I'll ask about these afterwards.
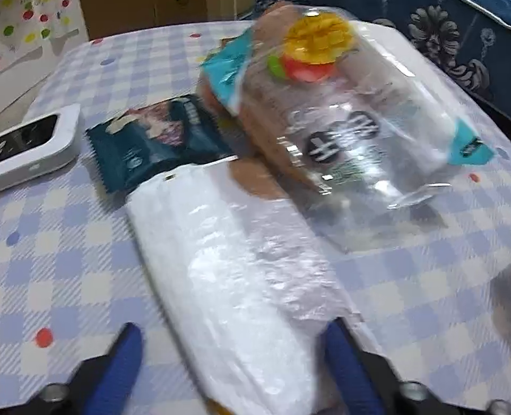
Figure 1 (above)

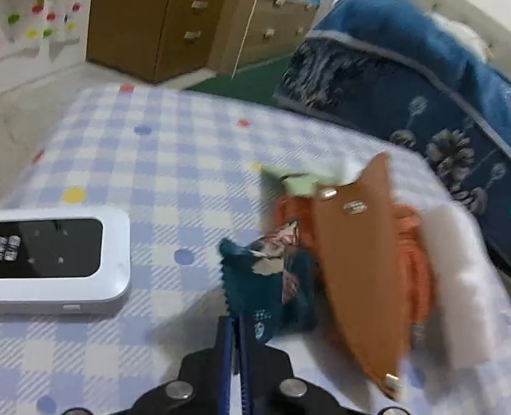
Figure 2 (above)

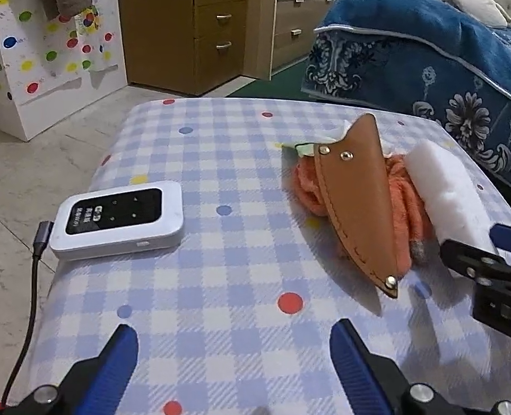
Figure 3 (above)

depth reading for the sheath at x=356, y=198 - 21.4 cm.
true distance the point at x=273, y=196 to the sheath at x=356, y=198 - 7.3 cm.
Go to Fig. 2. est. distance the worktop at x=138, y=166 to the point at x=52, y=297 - 12.4 cm.
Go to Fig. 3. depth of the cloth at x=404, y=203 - 22.5 cm.
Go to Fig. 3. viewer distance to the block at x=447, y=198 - 19.8 cm.
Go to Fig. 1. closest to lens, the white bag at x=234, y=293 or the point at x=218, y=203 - The white bag at x=234, y=293.
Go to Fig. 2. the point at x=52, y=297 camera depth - 11.7 cm.
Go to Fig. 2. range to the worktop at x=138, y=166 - 22.1 cm.
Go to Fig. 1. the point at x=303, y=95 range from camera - 16.4 cm.
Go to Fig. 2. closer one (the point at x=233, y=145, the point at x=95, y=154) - The point at x=95, y=154.
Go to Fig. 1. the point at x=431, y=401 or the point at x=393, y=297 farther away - The point at x=393, y=297.
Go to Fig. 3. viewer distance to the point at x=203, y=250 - 21.5 cm.
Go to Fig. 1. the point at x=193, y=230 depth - 13.6 cm.
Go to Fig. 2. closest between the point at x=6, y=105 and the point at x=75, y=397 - The point at x=75, y=397.
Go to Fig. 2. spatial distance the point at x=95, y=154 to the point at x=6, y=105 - 114.1 cm.
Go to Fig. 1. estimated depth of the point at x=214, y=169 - 16.0 cm.
